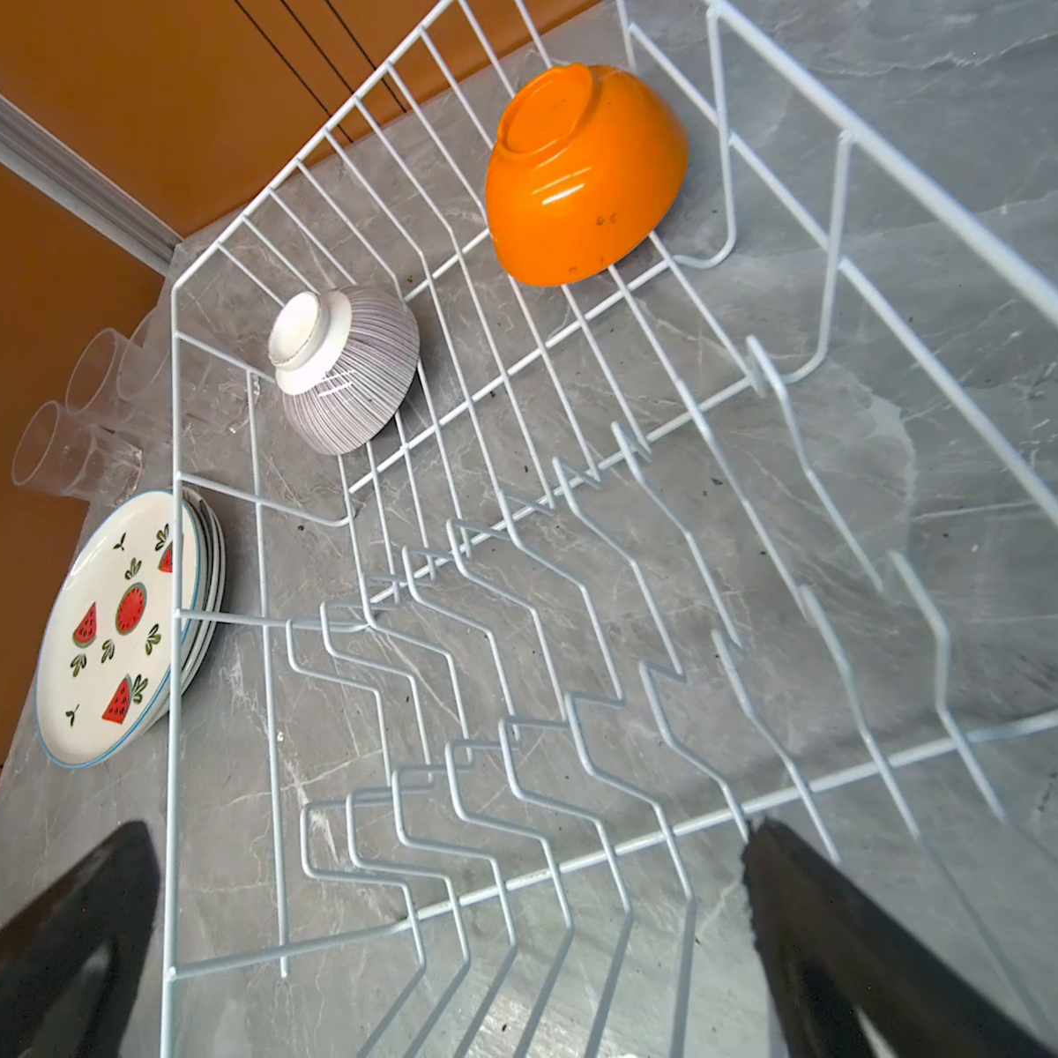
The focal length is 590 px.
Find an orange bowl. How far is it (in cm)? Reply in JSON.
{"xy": [589, 156], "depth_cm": 29.5}
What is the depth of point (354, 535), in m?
0.40
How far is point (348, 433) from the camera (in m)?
0.38
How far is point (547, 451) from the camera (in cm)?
33.7
